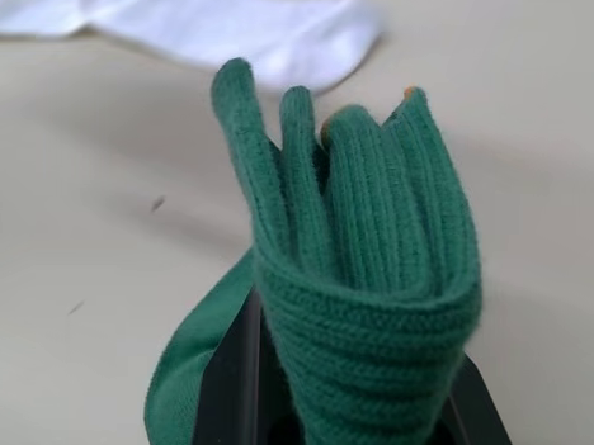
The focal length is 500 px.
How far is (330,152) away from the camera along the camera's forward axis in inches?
2.90

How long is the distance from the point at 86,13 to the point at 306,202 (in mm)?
341

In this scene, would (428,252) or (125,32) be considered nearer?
(428,252)

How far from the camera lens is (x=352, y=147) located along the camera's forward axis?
0.07m

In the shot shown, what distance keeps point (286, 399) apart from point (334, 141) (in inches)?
1.46

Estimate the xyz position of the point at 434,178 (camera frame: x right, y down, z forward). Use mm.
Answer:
(19, -6, 70)

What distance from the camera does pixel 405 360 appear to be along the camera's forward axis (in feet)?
0.17

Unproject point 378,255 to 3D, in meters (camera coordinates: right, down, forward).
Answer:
(0.010, 0.004, 0.061)

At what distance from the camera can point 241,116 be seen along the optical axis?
0.07 metres

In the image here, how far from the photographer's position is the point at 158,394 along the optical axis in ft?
0.33

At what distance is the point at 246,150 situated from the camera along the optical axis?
67 mm

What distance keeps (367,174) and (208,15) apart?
0.962 feet

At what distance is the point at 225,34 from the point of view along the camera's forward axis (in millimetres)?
311

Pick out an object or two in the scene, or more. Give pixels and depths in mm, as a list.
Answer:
- green folds [362,265]: 60 mm
- white socks [178,17]: 322 mm

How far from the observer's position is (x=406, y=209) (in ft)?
0.21

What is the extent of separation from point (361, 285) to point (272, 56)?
25.8 centimetres
